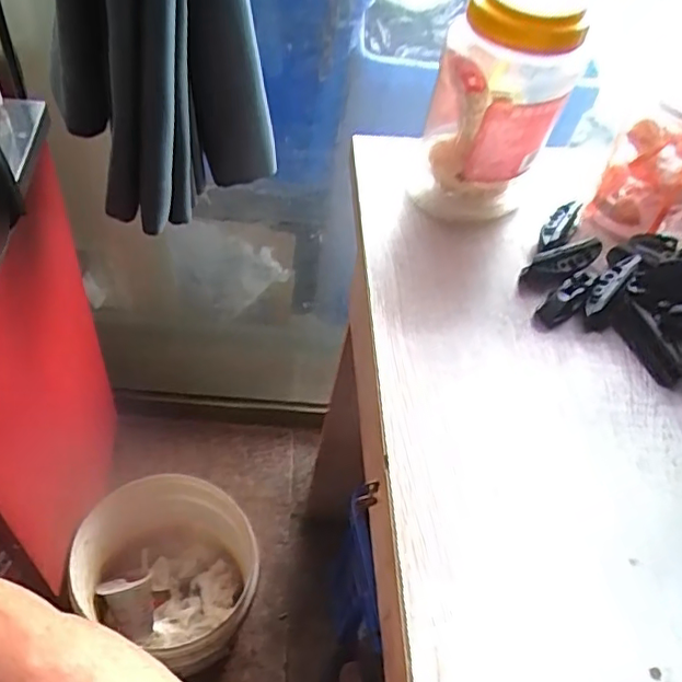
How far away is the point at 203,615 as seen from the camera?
0.979 m

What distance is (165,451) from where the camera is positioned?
132.0 centimetres

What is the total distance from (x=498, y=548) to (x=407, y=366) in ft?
0.472

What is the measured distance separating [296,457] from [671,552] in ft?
3.119

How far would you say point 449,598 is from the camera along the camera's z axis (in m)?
0.369

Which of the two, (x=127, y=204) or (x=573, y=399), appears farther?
(x=127, y=204)

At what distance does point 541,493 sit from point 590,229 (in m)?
0.283

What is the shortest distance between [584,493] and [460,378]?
0.112m

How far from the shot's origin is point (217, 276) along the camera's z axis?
52.61 inches

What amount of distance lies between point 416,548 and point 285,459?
0.937m

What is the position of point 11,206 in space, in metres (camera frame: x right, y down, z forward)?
(-0.298, -0.121, 0.572)

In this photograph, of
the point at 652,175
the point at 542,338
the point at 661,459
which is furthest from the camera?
the point at 652,175

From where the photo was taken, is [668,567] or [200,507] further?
[200,507]

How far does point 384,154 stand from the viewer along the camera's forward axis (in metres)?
0.617

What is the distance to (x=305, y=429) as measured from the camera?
1.338 m

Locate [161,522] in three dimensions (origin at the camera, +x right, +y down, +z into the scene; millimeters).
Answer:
(-298, 302, 1020)

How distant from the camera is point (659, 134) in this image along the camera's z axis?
0.552 metres

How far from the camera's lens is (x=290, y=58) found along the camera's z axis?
0.876 m

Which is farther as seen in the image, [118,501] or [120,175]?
[118,501]

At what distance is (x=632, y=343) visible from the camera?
518 millimetres

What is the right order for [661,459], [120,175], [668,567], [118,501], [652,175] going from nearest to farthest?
[668,567] → [661,459] → [652,175] → [120,175] → [118,501]

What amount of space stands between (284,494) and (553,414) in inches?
33.37

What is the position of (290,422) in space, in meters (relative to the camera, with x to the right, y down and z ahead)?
(-0.107, 0.171, 1.334)
